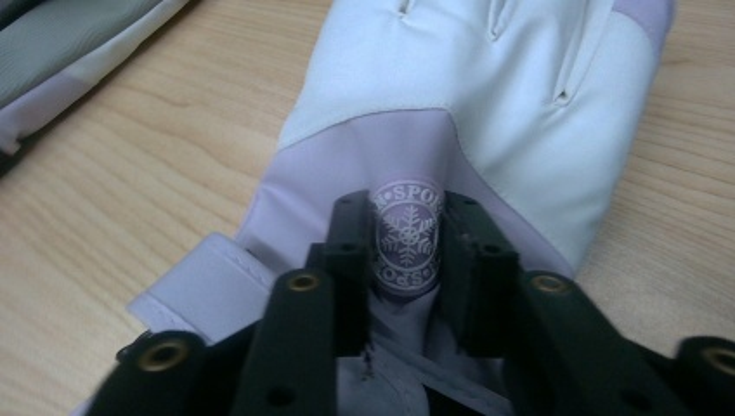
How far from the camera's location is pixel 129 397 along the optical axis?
0.159ft

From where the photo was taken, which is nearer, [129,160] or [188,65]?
[129,160]

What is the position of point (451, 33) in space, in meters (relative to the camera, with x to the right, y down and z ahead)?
(0.021, -0.042, 0.091)

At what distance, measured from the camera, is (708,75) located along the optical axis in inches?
5.46

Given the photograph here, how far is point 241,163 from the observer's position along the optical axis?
15.3cm

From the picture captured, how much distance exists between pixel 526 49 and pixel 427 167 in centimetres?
4.1

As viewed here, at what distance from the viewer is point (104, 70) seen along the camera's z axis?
7.14 inches

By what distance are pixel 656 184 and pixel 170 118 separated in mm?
193

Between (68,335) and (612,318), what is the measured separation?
0.576 ft

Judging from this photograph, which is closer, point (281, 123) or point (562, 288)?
point (562, 288)

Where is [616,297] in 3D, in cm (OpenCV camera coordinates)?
(7.3, 2.6, 10.9)

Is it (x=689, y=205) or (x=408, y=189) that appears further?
(x=689, y=205)

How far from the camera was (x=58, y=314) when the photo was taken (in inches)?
5.28

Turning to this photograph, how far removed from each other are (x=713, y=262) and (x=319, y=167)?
0.117 m

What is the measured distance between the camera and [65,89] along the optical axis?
0.171 metres

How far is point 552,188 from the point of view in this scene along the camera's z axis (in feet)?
0.289

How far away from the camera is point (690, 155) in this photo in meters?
0.126

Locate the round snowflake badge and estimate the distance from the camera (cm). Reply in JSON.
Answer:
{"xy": [408, 236], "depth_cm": 8.7}
